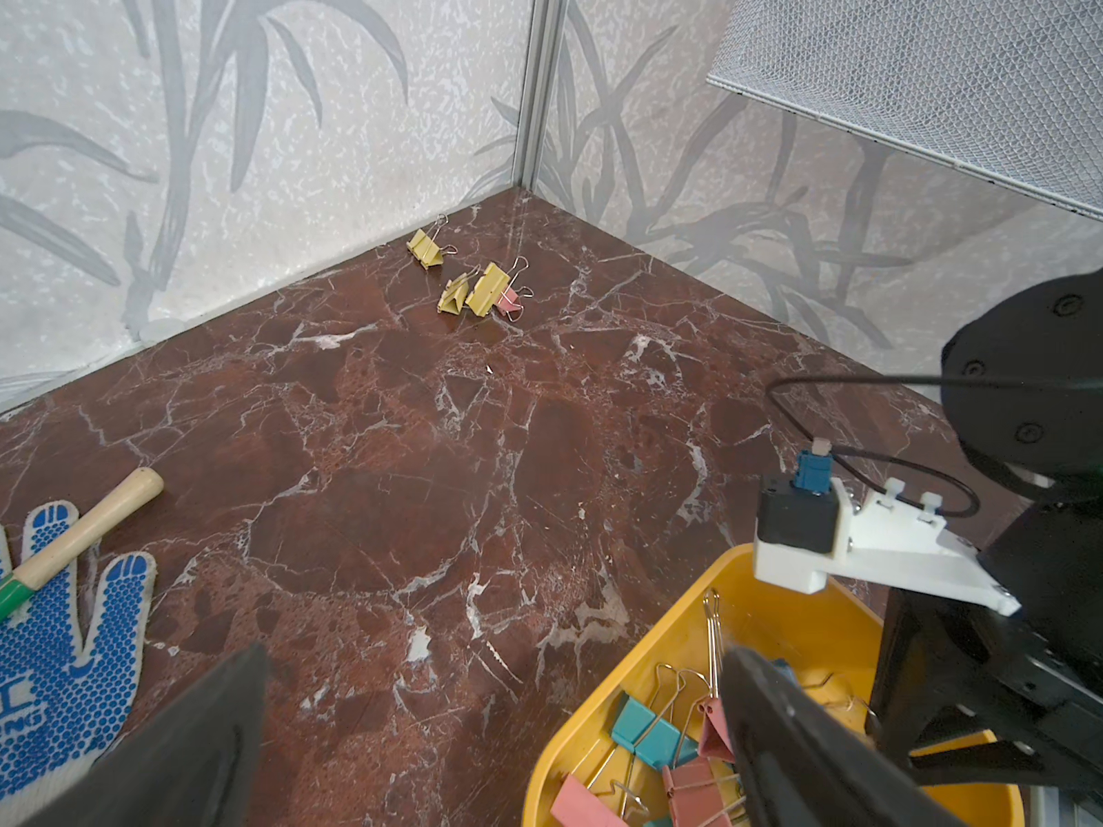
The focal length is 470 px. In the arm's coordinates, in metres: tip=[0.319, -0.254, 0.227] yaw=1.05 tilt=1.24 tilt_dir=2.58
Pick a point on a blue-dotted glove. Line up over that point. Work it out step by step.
Blue-dotted glove: pixel (39, 713)
Going straight down, the gripper lands at: (448, 808)
Gap right in the picture: about -0.224 m
Gap up in the picture: about 0.036 m
Picture right, in the arm's axes = (cos(yaw), sin(yaw)) = (cos(1.05), sin(1.05)) = (0.498, 0.867)
Picture up, in the arm's axes = (-sin(yaw), cos(yaw)) = (-0.867, 0.498)
Move = gap right * picture right + gap up * picture up = -0.224 * (0.498, 0.867) + 0.036 * (-0.867, 0.498) = (-0.143, -0.176) m
Goal = tip + move = (0.319, -0.254) + (-0.143, -0.176) = (0.176, -0.430) m
Length of the move = sqrt((-0.143)^2 + (-0.176)^2) = 0.227 m
Lined up before moving (within 0.02 m)? 0.227 >= 0.02, so no
